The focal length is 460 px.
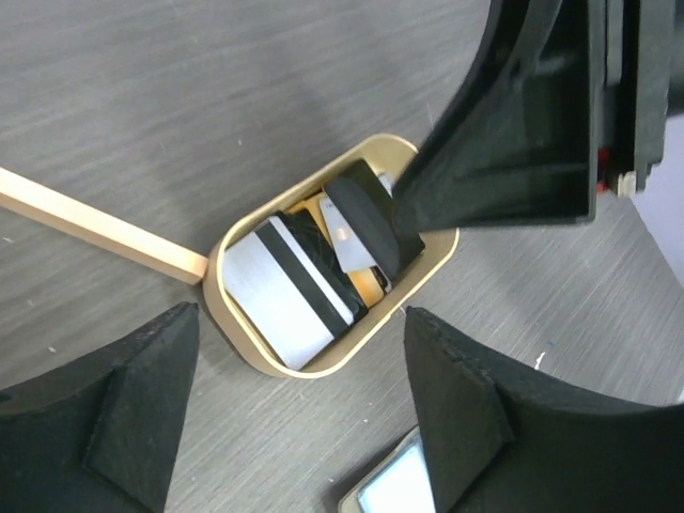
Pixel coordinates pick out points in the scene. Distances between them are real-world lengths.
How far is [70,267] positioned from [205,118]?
0.434 ft

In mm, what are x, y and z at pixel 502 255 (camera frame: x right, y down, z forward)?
(144, 0, 427)

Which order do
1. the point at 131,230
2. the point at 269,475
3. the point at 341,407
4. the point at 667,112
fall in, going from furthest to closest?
the point at 341,407 → the point at 269,475 → the point at 131,230 → the point at 667,112

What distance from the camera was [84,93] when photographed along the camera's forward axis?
268 millimetres

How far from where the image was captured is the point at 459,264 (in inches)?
15.56

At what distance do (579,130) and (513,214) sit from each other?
0.134 ft

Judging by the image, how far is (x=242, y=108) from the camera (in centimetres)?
32.4

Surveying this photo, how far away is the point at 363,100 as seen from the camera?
1.271 feet

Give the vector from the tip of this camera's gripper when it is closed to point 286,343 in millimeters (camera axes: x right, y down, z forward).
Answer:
(-21, 35, 133)

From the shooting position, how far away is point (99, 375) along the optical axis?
0.082 meters

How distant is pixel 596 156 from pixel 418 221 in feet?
0.236

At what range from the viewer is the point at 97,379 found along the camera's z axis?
0.265ft

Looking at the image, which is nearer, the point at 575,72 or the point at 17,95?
the point at 575,72

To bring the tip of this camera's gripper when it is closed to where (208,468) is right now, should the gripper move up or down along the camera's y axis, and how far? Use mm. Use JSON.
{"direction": "down", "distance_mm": 101}

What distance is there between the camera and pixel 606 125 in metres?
0.180

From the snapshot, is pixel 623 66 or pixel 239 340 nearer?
pixel 623 66

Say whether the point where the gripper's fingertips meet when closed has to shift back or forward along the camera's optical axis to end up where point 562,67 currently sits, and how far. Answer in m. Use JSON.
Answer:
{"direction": "forward", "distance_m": 0.021}

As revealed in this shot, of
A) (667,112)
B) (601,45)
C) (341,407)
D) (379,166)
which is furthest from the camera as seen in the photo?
(379,166)

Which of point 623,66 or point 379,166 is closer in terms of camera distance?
point 623,66

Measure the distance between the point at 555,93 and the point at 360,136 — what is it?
0.696 ft

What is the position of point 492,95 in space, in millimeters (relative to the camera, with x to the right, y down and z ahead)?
(58, -62, 183)

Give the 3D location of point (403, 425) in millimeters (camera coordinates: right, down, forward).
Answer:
(43, 120, 329)

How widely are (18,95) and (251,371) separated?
21.0 centimetres

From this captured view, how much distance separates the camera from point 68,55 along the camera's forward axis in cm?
26.9

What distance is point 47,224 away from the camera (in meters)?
0.240

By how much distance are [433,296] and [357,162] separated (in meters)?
0.121

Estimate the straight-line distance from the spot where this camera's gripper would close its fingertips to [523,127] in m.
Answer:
0.115
